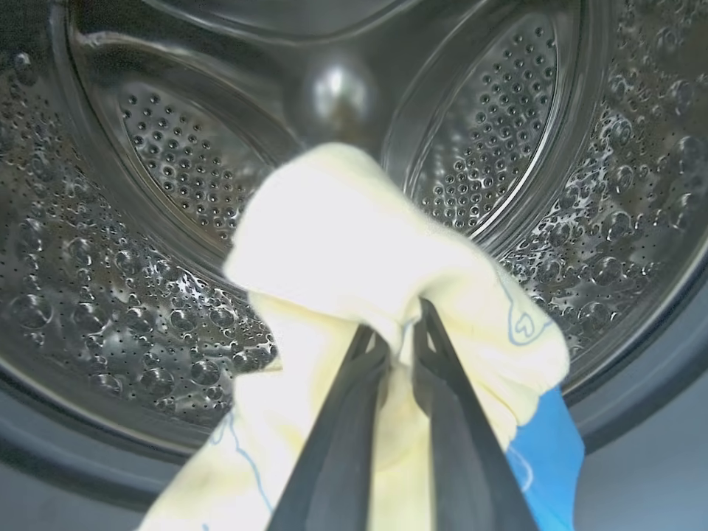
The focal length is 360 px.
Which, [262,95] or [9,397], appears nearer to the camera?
[9,397]

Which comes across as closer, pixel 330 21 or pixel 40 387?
pixel 40 387

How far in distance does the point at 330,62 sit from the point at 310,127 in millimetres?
64

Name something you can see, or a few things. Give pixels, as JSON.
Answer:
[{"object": "dimpled steel drum", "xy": [482, 133]}, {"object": "cream garment", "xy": [342, 229]}]

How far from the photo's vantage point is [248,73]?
0.337 m

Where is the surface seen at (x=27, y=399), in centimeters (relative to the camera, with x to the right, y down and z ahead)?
(-14.7, 6.0, 17.6)

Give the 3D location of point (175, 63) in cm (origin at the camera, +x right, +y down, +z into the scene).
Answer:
(-16.0, -18.2, 33.6)

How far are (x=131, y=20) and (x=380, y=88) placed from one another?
21.8 cm

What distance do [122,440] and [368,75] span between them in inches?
12.70

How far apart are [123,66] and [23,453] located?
1.022ft

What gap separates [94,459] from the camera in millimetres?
182

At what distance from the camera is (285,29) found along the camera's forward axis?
1.016 feet

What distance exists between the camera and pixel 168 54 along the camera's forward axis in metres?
0.332

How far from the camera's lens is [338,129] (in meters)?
0.358

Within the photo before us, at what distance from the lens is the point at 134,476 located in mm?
187

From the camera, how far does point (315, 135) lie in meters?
0.363

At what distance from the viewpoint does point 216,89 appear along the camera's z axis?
13.71 inches
